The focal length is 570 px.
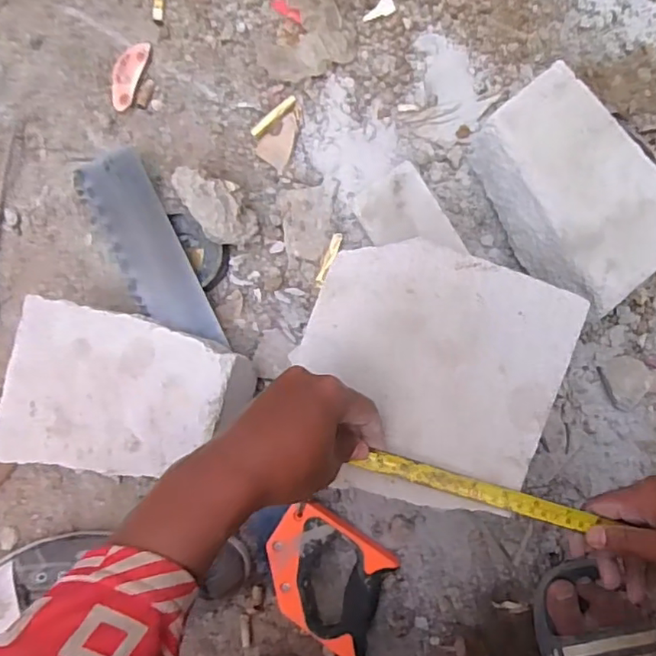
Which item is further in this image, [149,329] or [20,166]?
[20,166]

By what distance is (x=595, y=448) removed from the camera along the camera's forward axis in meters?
0.542

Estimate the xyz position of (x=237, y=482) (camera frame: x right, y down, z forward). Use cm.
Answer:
(-4.6, 8.4, 30.8)

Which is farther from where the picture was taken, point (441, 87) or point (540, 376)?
point (441, 87)

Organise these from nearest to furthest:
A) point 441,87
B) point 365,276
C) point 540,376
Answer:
point 540,376
point 365,276
point 441,87

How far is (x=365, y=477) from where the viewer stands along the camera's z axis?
0.439 m

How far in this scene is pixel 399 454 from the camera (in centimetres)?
42.4

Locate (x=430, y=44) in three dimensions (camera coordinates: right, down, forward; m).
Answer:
(0.113, -0.285, 0.634)

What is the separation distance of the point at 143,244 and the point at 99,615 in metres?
0.438

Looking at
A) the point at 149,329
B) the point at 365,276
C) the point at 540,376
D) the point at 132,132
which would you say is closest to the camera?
the point at 540,376

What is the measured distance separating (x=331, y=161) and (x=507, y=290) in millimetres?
279

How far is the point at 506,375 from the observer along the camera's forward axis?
42.3 centimetres

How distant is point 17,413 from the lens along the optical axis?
22.86 inches

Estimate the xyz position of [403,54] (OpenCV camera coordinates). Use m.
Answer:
(0.086, -0.274, 0.636)

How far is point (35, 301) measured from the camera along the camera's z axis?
1.902ft

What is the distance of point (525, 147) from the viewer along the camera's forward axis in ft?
1.682

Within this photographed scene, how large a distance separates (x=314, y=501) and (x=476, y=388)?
24.4 centimetres

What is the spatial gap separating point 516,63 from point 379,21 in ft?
0.486

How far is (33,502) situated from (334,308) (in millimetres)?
408

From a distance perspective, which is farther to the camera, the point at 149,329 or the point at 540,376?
the point at 149,329

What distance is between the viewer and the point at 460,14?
25.04 inches

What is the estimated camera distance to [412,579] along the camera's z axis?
0.555 m

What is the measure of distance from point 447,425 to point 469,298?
0.328ft
